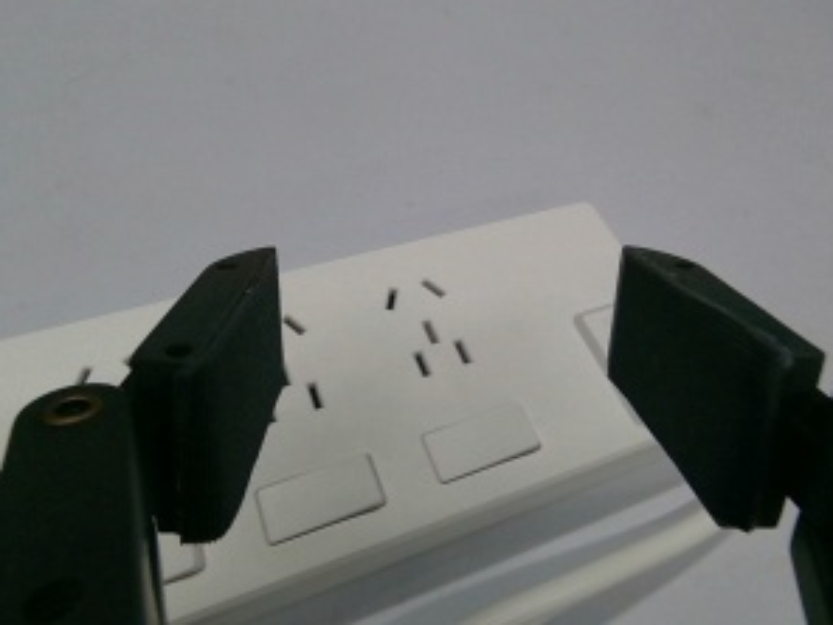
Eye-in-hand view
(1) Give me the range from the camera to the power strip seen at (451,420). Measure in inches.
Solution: 6.6 inches.
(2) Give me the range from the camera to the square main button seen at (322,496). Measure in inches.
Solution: 6.0 inches.
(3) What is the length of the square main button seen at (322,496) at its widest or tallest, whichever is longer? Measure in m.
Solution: 0.029 meters.
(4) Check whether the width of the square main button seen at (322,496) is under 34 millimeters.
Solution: Yes.
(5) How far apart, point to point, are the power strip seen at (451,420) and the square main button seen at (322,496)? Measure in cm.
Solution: 4.0 centimeters.
